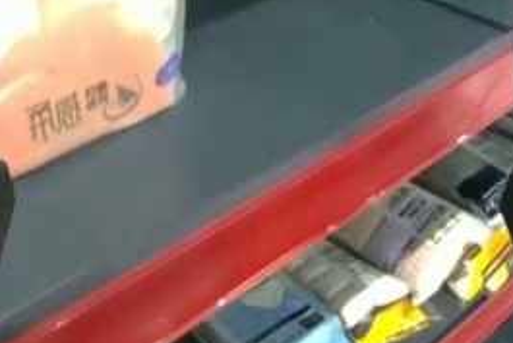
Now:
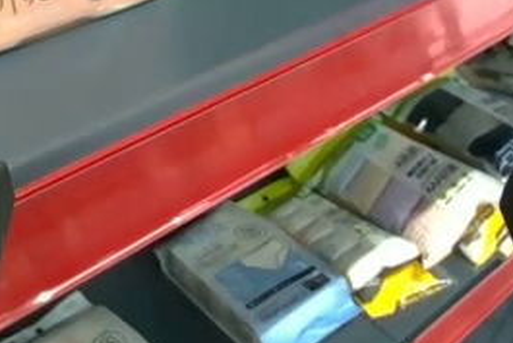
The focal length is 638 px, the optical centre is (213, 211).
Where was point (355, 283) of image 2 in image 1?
[348, 321]
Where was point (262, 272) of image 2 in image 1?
[261, 311]
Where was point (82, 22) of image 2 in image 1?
[103, 137]
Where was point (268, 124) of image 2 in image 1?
[264, 236]
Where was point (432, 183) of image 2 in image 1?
[422, 223]
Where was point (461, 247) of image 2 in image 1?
[449, 284]
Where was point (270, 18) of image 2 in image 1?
[266, 136]
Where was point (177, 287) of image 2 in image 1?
hidden
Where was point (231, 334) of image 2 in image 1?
out of view
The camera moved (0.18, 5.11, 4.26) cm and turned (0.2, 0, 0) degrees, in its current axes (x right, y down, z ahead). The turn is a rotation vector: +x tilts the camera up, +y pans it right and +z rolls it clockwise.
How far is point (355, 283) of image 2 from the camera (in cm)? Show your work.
Match in image 1: (348, 321)
Lens distortion: small
Without the rotation = (348, 321) rotated by (-0.2, 0, 0) degrees = (348, 323)
Parallax in y = 323 - 283 = 40 px
Pixels from centre = 323 - 211 = 112 px
Depth = (focal length * move down - pixels from centre * move ahead) / parallax = (638 * 5.11 - 112 * 4.26) / 40 = (3260.18 - 477.12) / 40 = 2783.06 / 40 = 69.6 cm
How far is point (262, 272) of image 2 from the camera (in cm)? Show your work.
Match in image 1: (261, 311)
Lens distortion: small
Without the rotation = (261, 311) rotated by (-0.2, 0, 0) degrees = (261, 313)
Parallax in y = 313 - 272 = 41 px
Pixels from centre = 313 - 211 = 102 px
Depth = (focal length * move down - pixels from centre * move ahead) / parallax = (638 * 5.11 - 102 * 4.26) / 41 = (3260.18 - 434.52) / 41 = 2825.66 / 41 = 68.9 cm
